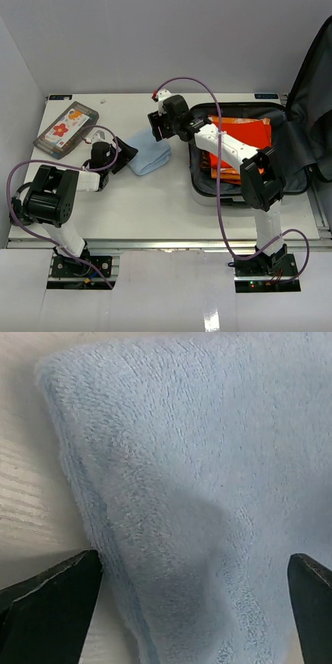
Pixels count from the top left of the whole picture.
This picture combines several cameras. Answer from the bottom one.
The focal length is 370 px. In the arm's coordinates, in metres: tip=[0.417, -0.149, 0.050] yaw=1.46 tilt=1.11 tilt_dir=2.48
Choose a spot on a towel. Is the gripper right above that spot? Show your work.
Towel: pixel (211, 496)
Going straight down, the gripper lands at: (190, 560)
Gap right in the picture ≈ 0.013 m
Gap up in the picture ≈ 0.026 m
Picture right, in the arm's axes = (cos(yaw), sin(yaw)) = (cos(1.46), sin(1.46)) = (0.111, 0.994)
Picture up, in the arm's axes = (-sin(yaw), cos(yaw)) = (-0.994, 0.111)
Move = gap right × picture right + gap up × picture up = 0.013 × (0.111, 0.994) + 0.026 × (-0.994, 0.111) = (-0.024, 0.016) m
Goal = tip + move = (0.417, -0.149) + (-0.024, 0.016) = (0.393, -0.133) m
Distance to move = √((-0.024)² + 0.016²) = 0.029 m
Lined up (within 0.02 m)? 0.029 ≥ 0.02, so no
